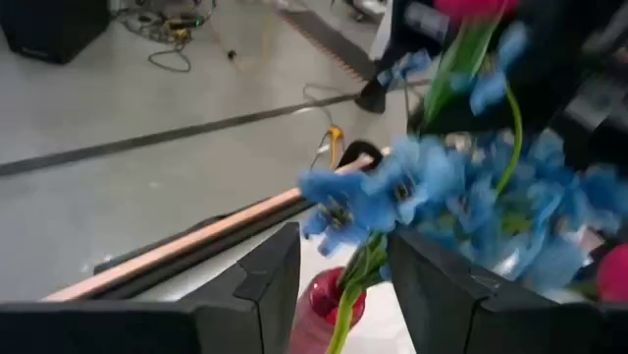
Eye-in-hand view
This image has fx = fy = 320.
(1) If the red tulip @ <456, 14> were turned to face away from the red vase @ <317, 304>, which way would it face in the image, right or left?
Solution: Right.
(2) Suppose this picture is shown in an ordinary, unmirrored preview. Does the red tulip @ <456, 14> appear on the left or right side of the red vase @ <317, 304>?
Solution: Right.
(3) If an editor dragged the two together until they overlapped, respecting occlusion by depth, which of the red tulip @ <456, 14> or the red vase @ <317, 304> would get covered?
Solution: The red vase.
